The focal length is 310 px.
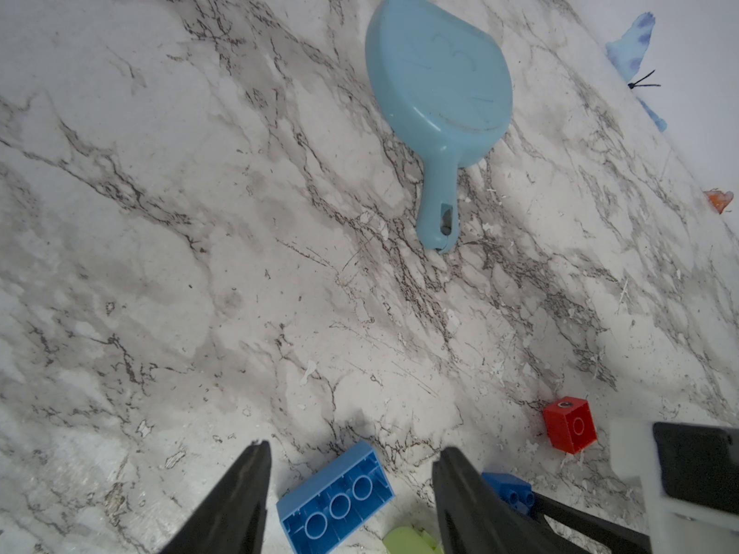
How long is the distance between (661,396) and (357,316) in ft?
1.180

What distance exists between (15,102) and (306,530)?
0.271m

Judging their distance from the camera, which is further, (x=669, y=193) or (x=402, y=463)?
(x=669, y=193)

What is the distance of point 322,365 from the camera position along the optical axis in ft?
0.681

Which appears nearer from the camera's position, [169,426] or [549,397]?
[169,426]

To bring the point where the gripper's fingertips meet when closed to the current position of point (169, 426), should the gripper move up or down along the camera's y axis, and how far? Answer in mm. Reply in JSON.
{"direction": "down", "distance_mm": 27}

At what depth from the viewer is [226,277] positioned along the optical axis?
190 millimetres

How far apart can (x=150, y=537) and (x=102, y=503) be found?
0.099 ft

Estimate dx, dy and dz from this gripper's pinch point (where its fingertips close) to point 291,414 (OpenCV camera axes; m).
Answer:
(-0.044, 0.031, 0.101)

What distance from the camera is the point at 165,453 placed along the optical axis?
16.5 cm

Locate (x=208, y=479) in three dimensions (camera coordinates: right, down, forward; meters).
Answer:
(-0.093, 0.110, 0.172)

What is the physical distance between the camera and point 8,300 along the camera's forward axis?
0.146 meters

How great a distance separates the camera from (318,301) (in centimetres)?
21.2

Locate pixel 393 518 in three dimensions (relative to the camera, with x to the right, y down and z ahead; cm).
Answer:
(1.6, 15.6, 21.4)

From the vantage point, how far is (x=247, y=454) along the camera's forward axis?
8.3 cm

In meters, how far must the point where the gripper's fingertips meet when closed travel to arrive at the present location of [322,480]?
0.108

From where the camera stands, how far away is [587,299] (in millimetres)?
326

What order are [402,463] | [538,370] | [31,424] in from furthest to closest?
1. [538,370]
2. [402,463]
3. [31,424]

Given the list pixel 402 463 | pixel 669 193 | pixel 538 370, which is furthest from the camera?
pixel 669 193

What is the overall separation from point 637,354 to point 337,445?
0.335 meters

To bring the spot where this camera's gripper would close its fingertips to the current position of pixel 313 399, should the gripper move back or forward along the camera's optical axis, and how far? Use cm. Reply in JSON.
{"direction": "forward", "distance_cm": 10.8}

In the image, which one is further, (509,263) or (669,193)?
(669,193)

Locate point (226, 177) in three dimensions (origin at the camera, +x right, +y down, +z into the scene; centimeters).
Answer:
(-9.4, -6.1, 19.9)

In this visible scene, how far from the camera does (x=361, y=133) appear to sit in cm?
24.5

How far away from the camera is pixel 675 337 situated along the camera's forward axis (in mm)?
380

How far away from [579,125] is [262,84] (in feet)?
1.112

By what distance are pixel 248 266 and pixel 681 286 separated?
19.47 inches
